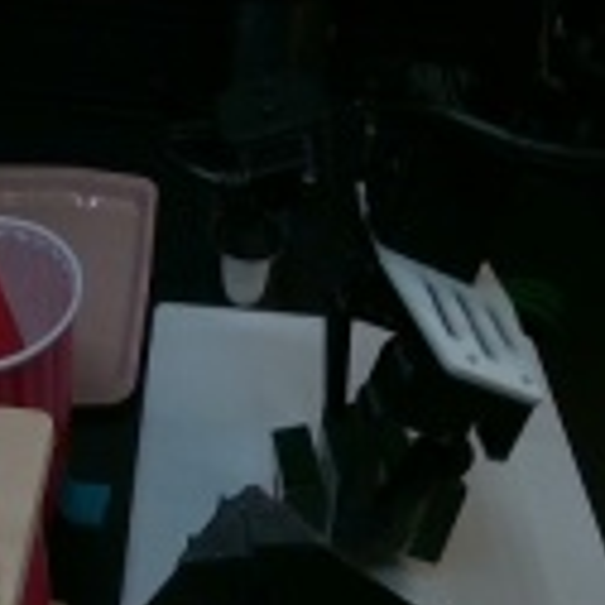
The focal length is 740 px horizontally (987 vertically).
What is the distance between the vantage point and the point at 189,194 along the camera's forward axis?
0.595 meters

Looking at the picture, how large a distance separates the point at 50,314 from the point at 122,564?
0.105m

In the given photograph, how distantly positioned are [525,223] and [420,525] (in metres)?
0.312

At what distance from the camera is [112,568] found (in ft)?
1.182

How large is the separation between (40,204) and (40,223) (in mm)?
19

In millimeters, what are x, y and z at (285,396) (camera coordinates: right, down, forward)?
(-11, 43, 455)

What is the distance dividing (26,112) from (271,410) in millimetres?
351

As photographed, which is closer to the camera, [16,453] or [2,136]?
[16,453]

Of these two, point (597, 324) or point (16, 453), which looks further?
point (597, 324)

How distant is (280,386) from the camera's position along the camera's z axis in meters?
0.460

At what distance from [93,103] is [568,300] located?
1.369ft

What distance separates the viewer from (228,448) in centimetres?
42.0

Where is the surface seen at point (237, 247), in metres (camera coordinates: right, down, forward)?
(-0.045, -0.027, 0.508)

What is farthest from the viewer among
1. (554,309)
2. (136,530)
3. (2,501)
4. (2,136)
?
(2,136)

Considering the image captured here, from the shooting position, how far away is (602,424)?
0.478 m

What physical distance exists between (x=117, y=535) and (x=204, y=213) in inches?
9.92

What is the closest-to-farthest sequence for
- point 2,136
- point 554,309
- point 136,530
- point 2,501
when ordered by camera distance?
point 2,501, point 136,530, point 554,309, point 2,136

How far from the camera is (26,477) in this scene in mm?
265

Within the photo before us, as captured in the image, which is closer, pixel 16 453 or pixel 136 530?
pixel 16 453

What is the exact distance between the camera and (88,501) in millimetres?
384

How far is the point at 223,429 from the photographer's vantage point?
430mm

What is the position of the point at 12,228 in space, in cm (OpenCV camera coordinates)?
(-14.9, -2.9, 37.2)

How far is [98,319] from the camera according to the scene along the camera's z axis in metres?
0.482
